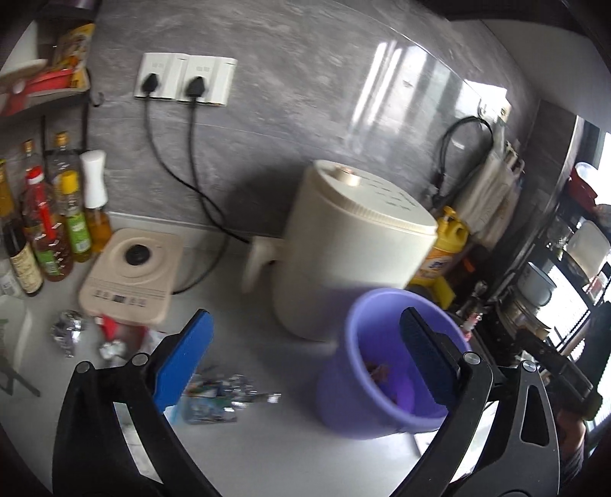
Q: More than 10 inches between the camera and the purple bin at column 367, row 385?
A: no
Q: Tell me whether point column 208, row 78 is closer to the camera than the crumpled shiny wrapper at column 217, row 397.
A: no
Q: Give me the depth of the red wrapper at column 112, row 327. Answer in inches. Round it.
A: approx. 10 inches
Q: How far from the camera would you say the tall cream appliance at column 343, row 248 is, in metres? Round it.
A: approx. 0.28 metres
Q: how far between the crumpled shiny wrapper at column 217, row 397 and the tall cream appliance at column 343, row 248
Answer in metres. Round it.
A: approx. 0.23 metres
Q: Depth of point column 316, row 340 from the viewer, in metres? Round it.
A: approx. 0.38 metres
